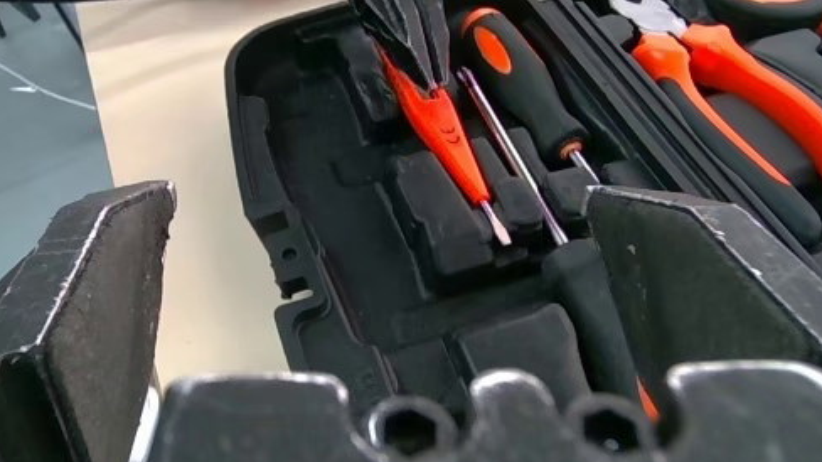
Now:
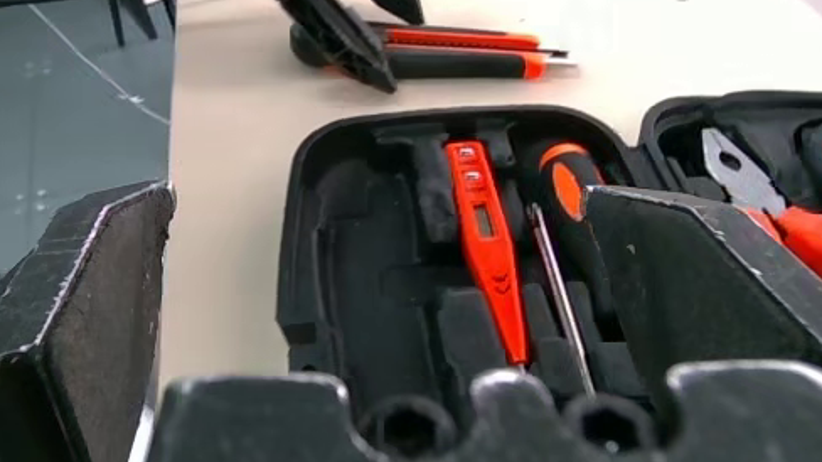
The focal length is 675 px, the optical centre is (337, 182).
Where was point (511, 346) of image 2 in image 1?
[471, 190]
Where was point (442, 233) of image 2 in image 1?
[383, 111]
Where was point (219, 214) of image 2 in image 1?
[161, 142]
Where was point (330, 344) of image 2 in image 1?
[303, 229]
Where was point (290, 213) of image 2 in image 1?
[234, 119]
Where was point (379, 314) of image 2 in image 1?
[340, 197]
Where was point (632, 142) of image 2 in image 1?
out of view
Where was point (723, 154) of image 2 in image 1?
out of view
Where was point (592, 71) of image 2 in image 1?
out of view
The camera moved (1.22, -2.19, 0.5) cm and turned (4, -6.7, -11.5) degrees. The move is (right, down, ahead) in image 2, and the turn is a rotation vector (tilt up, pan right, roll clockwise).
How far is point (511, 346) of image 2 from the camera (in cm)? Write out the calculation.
In image 1: (471, 190)
Lens distortion: small
Corrected for the turn = (471, 190) rotated by (-4, 6.7, 11.5) degrees = (546, 274)
Parallax in y = 274 - 346 = -72 px
Pixels from centre = 274 - 182 = 92 px
Depth = (focal length * move down - pixels from centre * move ahead) / parallax = (675 * (-2.19) - 92 * 0.5) / (-72) = (-1478.25 - 46) / (-72) = -1524.25 / (-72) = 21.2 cm
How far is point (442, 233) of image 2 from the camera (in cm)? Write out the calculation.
In image 1: (383, 111)
Lens distortion: small
Corrected for the turn = (383, 111) rotated by (-4, 6.7, 11.5) degrees = (471, 176)
Parallax in y = 176 - 233 = -57 px
Pixels from centre = 176 - 182 = -6 px
Depth = (focal length * move down - pixels from centre * move ahead) / parallax = (675 * (-2.19) - (-6) * 0.5) / (-57) = (-1478.25 - (-3)) / (-57) = -1475.25 / (-57) = 25.9 cm
